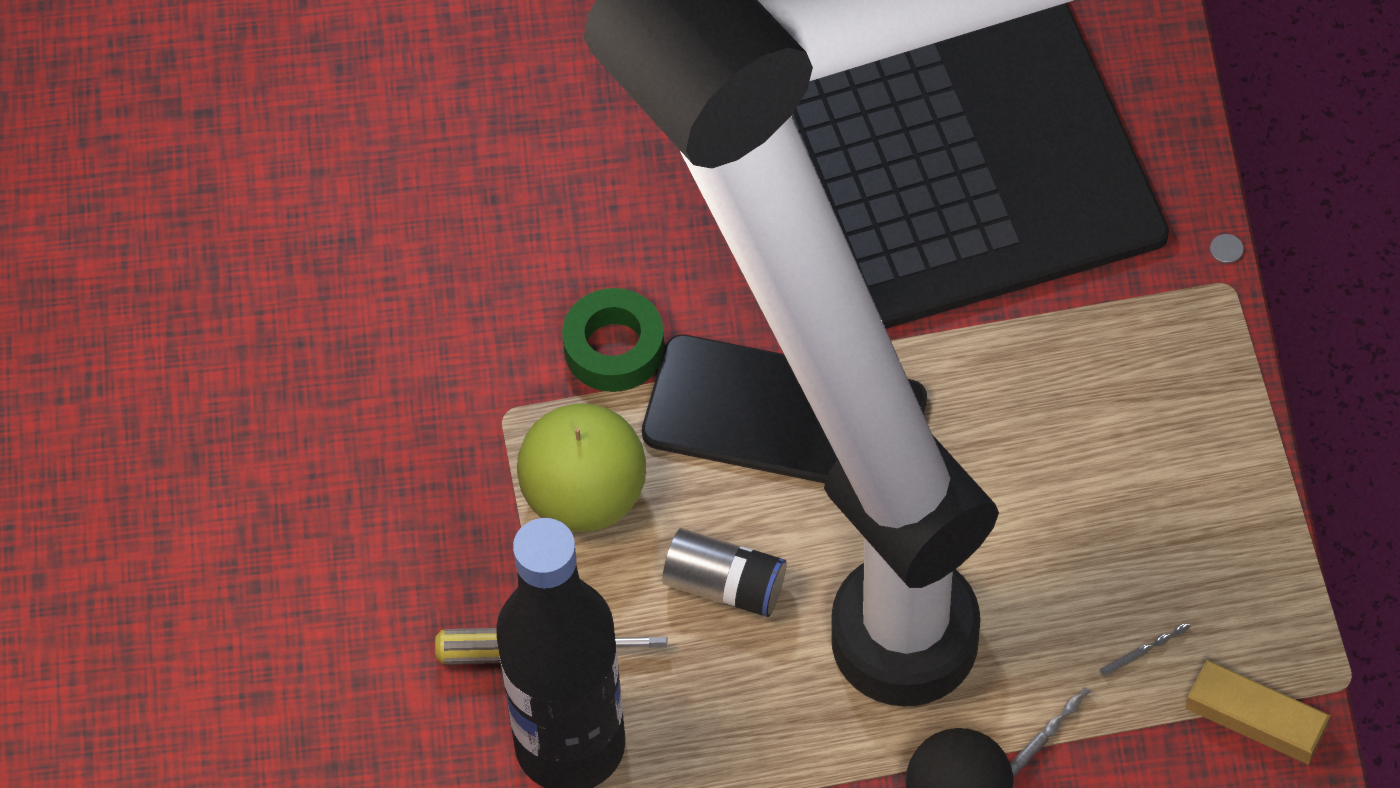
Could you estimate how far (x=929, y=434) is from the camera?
1.89 metres

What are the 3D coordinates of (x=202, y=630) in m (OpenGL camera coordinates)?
(-0.273, -0.130, -2.133)

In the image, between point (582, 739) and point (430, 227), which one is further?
point (430, 227)

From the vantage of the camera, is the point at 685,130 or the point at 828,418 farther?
the point at 828,418

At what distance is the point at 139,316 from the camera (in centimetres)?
223.3

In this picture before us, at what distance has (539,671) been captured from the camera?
6.411ft

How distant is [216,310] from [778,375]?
328mm

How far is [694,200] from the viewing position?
7.422ft

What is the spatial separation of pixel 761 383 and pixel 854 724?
0.701 feet

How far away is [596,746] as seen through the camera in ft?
6.69

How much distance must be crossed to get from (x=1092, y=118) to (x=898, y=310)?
0.17m

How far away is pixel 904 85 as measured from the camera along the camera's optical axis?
2.28m

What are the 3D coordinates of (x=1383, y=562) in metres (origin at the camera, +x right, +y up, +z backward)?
(0.543, -0.134, -3.081)

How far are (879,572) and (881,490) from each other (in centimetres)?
12.4

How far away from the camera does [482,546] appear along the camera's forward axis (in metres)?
2.15

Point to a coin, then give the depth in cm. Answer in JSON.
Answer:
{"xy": [1226, 248], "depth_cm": 223.4}

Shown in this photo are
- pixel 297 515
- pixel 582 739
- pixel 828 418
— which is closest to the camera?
pixel 828 418

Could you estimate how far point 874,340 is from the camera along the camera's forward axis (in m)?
1.75
